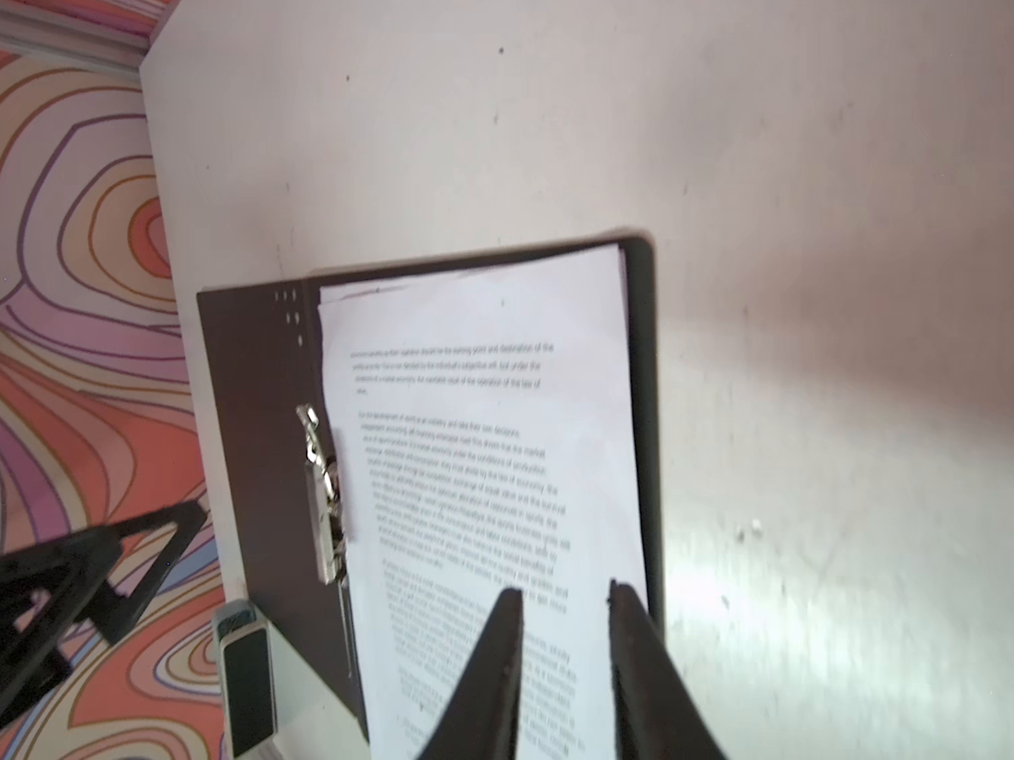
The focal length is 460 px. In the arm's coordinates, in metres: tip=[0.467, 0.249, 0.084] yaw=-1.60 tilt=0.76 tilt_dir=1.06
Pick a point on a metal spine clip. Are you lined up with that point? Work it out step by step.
Metal spine clip: pixel (320, 470)
Where the gripper would land, going straight down: (691, 496)
Offset right in the picture ~ -0.239 m
Offset up in the picture ~ -0.048 m (measured in the arm's xy plane; from this camera angle, the point appears above the landing spot)
Picture right, in the arm's axes = (cos(yaw), sin(yaw)) = (cos(-1.60), sin(-1.60)) = (-0.029, -1.000)
Picture up, in the arm's axes = (-sin(yaw), cos(yaw)) = (1.000, -0.029)
Move = offset right * picture right + offset up * picture up = -0.239 * (-0.029, -1.000) + (-0.048) * (1.000, -0.029) = (-0.041, 0.240) m
New position = tip + move = (0.467, 0.249) + (-0.041, 0.240) = (0.426, 0.489) m
Distance to move = sqrt((-0.041)**2 + 0.240**2) = 0.243 m
Lined up (within 0.02 m)? 0.243 >= 0.02, so no
